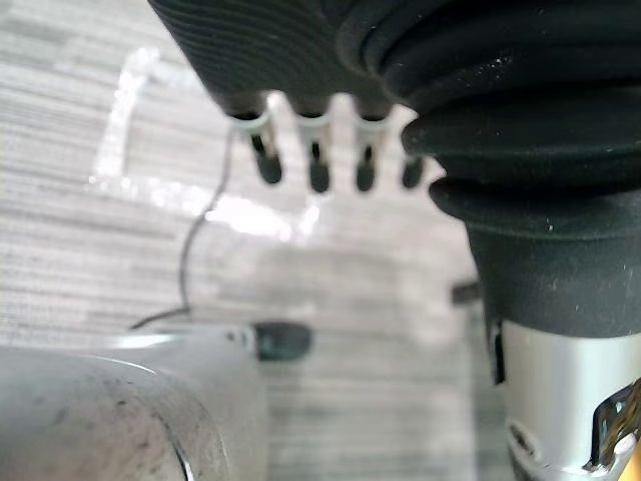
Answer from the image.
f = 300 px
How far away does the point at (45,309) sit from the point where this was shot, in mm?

433 mm

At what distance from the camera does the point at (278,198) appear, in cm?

58.4 cm

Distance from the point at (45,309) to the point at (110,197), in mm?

190 mm

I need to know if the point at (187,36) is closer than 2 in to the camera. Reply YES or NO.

NO

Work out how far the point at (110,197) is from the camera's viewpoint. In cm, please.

49.8 cm

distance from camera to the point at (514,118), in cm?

4.8 cm

